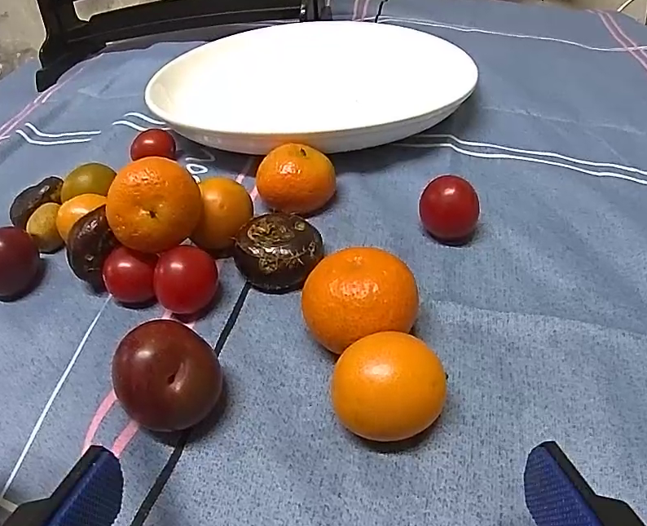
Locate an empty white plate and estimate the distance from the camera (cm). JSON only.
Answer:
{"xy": [428, 71], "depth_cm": 40.2}

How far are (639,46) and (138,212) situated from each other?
1.960 feet

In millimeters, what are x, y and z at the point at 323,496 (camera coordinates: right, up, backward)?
(0, -78, -156)

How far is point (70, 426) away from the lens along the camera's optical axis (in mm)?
180

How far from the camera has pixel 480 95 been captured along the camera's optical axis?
0.392 metres

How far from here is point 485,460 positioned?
0.525 feet

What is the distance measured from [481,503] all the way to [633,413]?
7.4 cm

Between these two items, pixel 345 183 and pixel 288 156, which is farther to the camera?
pixel 345 183

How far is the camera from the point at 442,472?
0.159 m

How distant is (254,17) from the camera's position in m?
0.530

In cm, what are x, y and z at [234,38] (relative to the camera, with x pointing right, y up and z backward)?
(-8.6, 22.1, -45.3)

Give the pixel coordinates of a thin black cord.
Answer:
[138, 524]

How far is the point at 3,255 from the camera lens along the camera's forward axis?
9.20 inches

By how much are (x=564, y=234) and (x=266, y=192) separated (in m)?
0.163

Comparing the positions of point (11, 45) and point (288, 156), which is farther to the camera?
point (11, 45)

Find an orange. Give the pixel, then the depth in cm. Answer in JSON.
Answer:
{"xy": [389, 386], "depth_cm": 15.4}

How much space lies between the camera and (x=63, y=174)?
340 mm

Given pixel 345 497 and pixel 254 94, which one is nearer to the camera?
pixel 345 497

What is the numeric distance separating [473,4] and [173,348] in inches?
26.20

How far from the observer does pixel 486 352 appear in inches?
7.70
